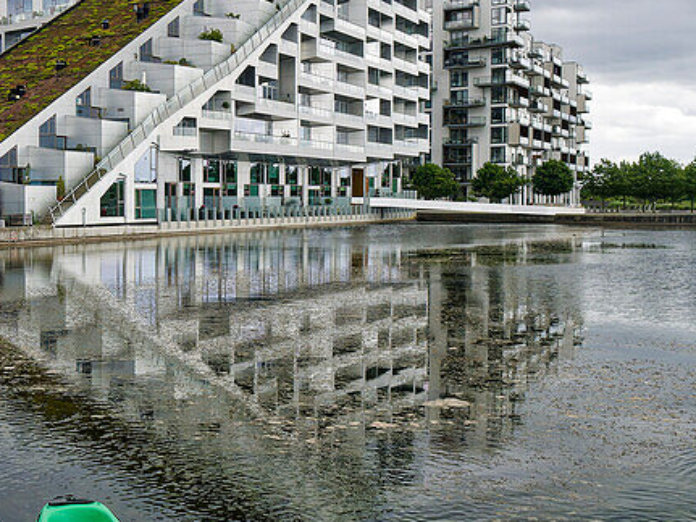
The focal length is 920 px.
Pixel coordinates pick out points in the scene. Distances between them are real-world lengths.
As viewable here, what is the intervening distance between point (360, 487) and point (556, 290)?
2508 centimetres

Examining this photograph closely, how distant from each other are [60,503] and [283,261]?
37.5m

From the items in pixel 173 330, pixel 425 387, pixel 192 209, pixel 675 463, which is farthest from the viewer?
pixel 192 209

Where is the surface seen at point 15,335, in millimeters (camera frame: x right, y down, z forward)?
(-7852, 1768, 20848)

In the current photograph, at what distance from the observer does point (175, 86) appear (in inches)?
2785

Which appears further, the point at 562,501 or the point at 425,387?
the point at 425,387

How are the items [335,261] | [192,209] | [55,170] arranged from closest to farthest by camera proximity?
[335,261], [55,170], [192,209]

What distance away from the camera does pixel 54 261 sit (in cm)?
4255

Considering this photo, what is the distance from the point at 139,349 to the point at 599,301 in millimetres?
17872

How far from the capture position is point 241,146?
7617 cm

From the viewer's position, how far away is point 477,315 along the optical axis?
26953mm

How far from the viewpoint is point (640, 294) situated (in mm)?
35199

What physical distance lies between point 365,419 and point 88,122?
53417 millimetres

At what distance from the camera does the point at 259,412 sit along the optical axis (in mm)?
14678

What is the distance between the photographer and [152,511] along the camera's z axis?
988 cm

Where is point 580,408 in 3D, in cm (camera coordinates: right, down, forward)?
(369, 240, 1626)

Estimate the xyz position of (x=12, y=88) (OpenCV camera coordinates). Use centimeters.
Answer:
(-2710, -1395, 7074)

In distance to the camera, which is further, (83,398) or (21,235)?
(21,235)

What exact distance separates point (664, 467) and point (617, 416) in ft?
9.25

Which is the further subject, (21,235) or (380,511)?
(21,235)

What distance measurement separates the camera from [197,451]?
1236cm

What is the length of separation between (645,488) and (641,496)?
0.34 m

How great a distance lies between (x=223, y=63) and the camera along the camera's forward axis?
74.4 meters
